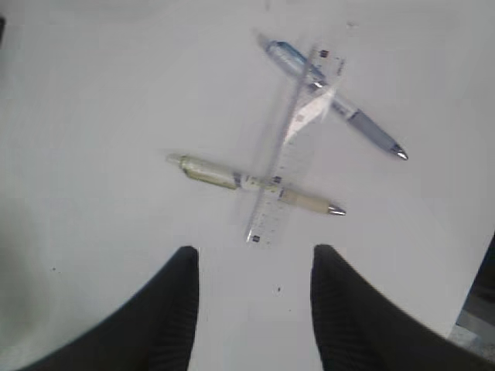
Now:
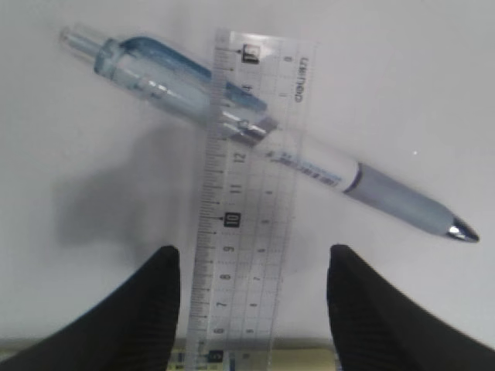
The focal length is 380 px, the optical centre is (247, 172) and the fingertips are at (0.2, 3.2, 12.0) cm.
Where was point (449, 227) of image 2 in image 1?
[392, 146]
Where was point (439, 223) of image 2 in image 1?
[387, 144]
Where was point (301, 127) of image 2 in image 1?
[336, 87]
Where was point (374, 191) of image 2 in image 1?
[361, 120]
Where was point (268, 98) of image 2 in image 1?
[325, 72]
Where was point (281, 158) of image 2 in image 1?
[325, 97]
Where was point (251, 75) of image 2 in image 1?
[321, 62]
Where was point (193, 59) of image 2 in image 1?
[301, 53]
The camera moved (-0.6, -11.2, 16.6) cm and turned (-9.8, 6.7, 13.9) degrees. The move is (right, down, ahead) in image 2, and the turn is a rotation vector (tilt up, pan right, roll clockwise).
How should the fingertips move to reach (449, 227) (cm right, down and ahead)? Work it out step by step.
In image 1: (392, 146)
Lens distortion: small
Corrected for the turn = (392, 146) rotated by (9.8, -6.7, -13.9) degrees = (329, 53)
Disparity in y = 53 - 227 = -174 px
Pixels from centre = 53 - 172 = -119 px
Depth = (focal length * move down - pixels from centre * move ahead) / disparity = (380 * (-11.2) - (-119) * 16.6) / (-174) = (-4256 - (-1975.4)) / (-174) = -2280.6 / (-174) = 13.1 cm
Right of the camera = (x - centre x) * depth / focal length = (449 - 247) * 13.1 / 380 = 7.0 cm
Down from the camera = (y - centre y) * depth / focal length = (227 - 172) * 13.1 / 380 = 1.9 cm
From the fingertips = (right, down, depth) - fingertips = (7.0, 1.9, 13.1) - (0.2, 3.2, 12.0) = (6.8, -1.3, 1.1) cm
Is that point where the fingertips would close? no
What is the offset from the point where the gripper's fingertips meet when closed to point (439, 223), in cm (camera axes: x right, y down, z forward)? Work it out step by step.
In image 1: (387, 144)
Lens distortion: small
Corrected for the turn = (387, 144) rotated by (9.8, -6.7, -13.9) degrees = (324, 52)
Disparity in y = 52 - 223 = -171 px
Pixels from centre = 52 - 172 = -120 px
Depth = (focal length * move down - pixels from centre * move ahead) / disparity = (380 * (-11.2) - (-120) * 16.6) / (-171) = (-4256 - (-1992)) / (-171) = -2264 / (-171) = 13.2 cm
Right of the camera = (x - centre x) * depth / focal length = (439 - 247) * 13.2 / 380 = 6.7 cm
Down from the camera = (y - centre y) * depth / focal length = (223 - 172) * 13.2 / 380 = 1.8 cm
From the fingertips = (right, down, depth) - fingertips = (6.7, 1.8, 13.2) - (0.2, 3.2, 12.0) = (6.5, -1.4, 1.2) cm
Is that point where the fingertips would close? no
